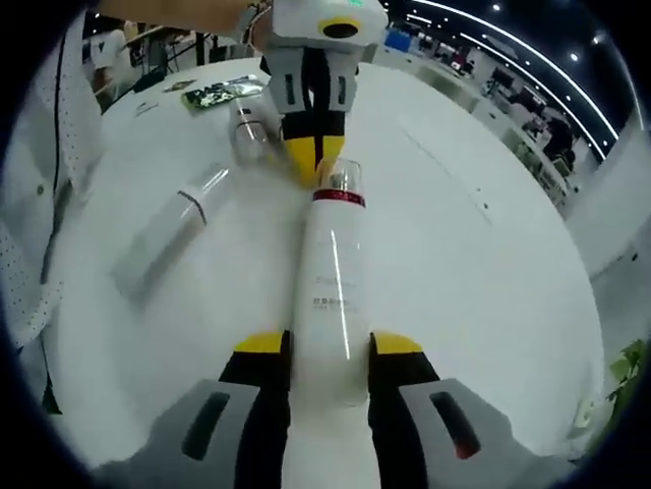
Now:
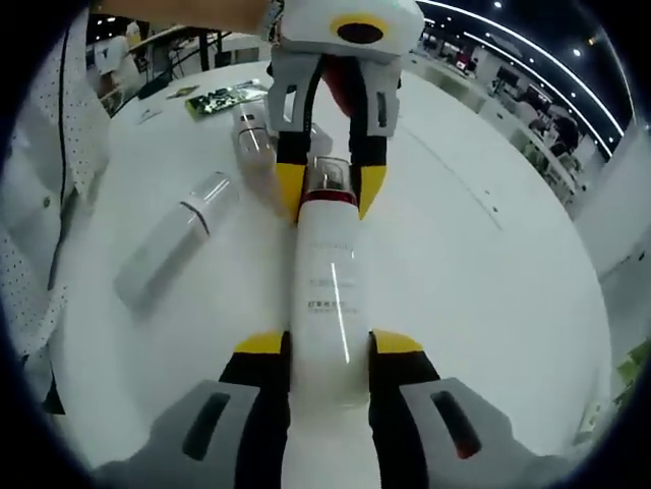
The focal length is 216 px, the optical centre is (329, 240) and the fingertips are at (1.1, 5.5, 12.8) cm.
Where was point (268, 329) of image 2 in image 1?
[267, 326]
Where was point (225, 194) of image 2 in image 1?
[223, 184]
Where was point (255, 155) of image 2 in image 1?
[252, 147]
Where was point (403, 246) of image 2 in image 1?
[395, 239]
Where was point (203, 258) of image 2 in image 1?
[201, 247]
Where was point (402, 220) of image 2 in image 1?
[393, 214]
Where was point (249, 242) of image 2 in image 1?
[247, 232]
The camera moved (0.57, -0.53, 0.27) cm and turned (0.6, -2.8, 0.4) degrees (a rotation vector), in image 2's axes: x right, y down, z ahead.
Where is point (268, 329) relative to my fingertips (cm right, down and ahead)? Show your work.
In image 1: (267, 326)
Lens distortion: too large to triangulate
Estimated depth: about 12.6 cm
Right of the camera: about -3.9 cm
Down from the camera: about 5.7 cm
Offset = (right, down, depth) - fingertips = (-3.9, 5.7, 12.6) - (1.1, 5.5, 12.8) = (-5.0, 0.2, -0.2) cm
Between the fingers? no
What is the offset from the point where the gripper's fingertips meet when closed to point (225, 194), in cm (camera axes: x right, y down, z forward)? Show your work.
In image 1: (223, 184)
Lens distortion: too large to triangulate
Estimated depth: about 15.6 cm
Right of the camera: about -8.4 cm
Down from the camera: about -3.7 cm
Offset = (right, down, depth) - fingertips = (-8.4, -3.7, 15.6) - (1.1, 5.5, 12.8) = (-9.5, -9.2, 2.8) cm
Between the fingers? no
